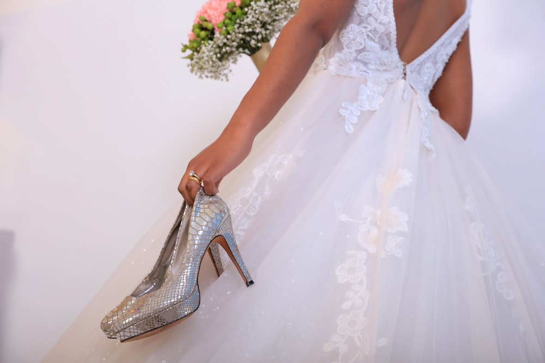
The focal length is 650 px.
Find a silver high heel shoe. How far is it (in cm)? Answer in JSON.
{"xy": [182, 272], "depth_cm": 83.7}
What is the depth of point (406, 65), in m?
1.08
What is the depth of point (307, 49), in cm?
91.5
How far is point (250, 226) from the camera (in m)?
0.94
